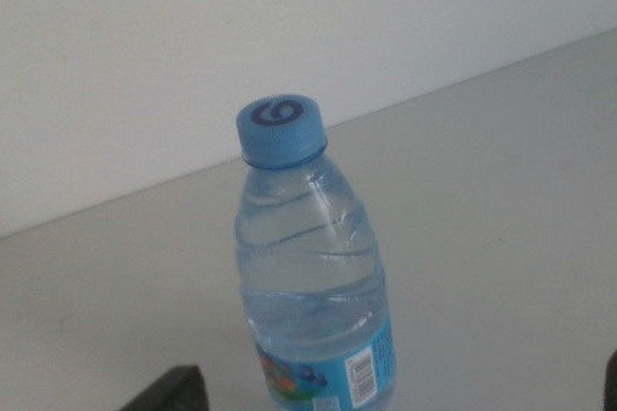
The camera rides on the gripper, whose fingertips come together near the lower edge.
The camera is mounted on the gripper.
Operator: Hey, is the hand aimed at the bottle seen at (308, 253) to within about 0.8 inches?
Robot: no
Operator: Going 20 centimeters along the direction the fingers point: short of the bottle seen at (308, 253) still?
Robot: no
